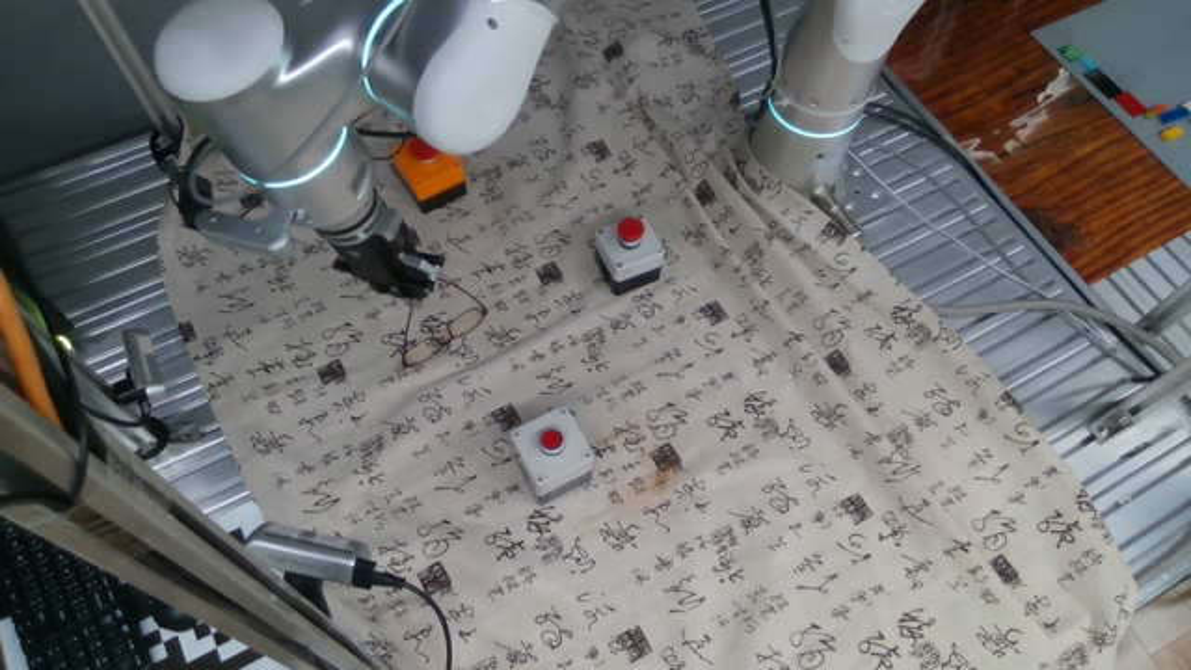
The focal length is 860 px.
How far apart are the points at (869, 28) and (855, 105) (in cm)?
13.2
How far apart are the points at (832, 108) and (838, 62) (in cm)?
7.5
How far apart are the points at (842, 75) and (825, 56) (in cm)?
3.2
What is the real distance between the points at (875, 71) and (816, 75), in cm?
7.1
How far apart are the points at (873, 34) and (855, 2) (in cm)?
6.5
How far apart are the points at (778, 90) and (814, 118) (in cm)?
5.7
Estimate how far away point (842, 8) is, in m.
0.894
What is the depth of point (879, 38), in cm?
94.2
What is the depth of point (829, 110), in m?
1.039
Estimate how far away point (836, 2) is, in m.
0.896
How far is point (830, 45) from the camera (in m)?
0.956
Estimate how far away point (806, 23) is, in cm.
97.1
